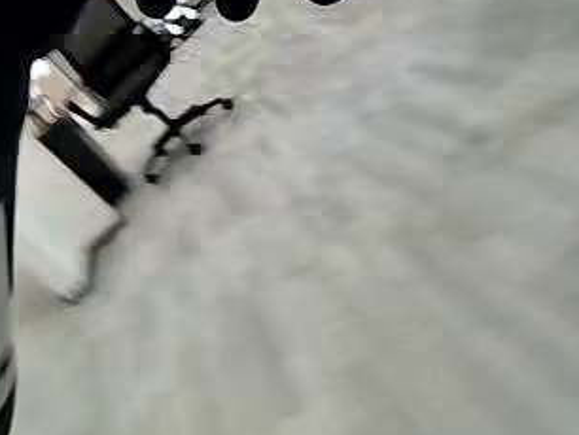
Which is closest to the camera between point (337, 159) and point (576, 63)?
Options: point (576, 63) | point (337, 159)
point (576, 63)
What is the distance between point (392, 337) and point (388, 173), measured point to point?
Options: 0.43 m | 2.05 m | 0.73 m | 1.22 m
0.43 m
Measure how far point (339, 362) and point (415, 152) are from each other.
Options: 0.79 m | 0.34 m | 0.52 m | 0.23 m
0.52 m
If I'm looking through this camera, how far away is point (214, 401)?
Options: 1.83 m | 0.70 m | 2.95 m | 1.13 m
1.13 m
Check if point (415, 152) is closer to camera than point (339, 362).
Options: Yes | No
No
Is point (388, 173) further back in the scene than point (392, 337)?
Options: No | Yes
Yes
